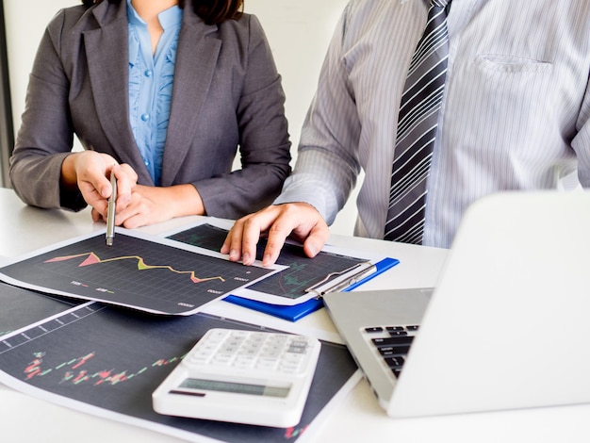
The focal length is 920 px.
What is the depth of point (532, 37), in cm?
121.4
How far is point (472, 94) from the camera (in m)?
1.243
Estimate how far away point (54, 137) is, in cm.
150.5
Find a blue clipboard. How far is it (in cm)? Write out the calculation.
Pixel: (308, 304)
Edge pixels: (225, 301), (399, 261)
Size in the image = sqrt((399 - 225)^2 + (301 - 261)^2) = 179 px
Real size: about 18.7 cm
Depth = focal length * real size / size in the image = 920 * 18.7 / 179 = 96.1 cm
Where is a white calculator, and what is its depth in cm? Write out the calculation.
Pixel: (242, 379)
Edge pixels: (152, 394), (314, 368)
Size in the image = sqrt((314 - 152)^2 + (394 - 368)^2) = 164 px
Real size: about 14.5 cm
Depth = focal length * real size / size in the image = 920 * 14.5 / 164 = 81.3 cm
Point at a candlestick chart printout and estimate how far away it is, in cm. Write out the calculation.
Pixel: (288, 257)
Edge pixels: (168, 237), (364, 261)
Size in the image = sqrt((364 - 168)^2 + (261 - 237)^2) = 197 px
Real size: about 23.5 cm
Depth = focal length * real size / size in the image = 920 * 23.5 / 197 = 109.7 cm
